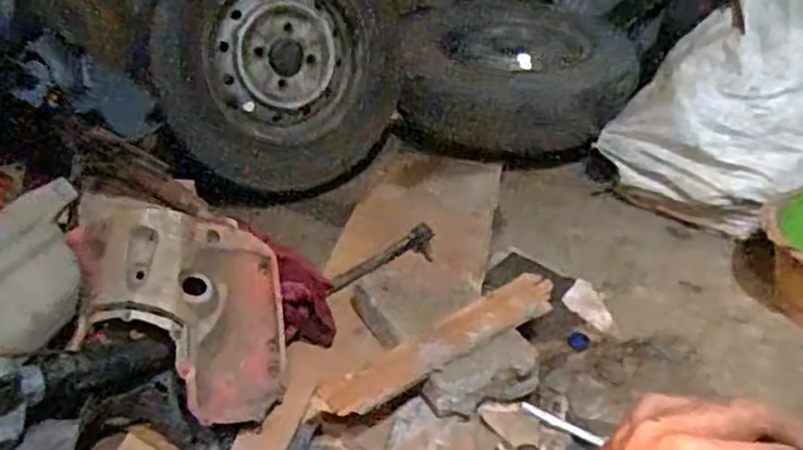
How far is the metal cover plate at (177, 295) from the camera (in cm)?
105.9
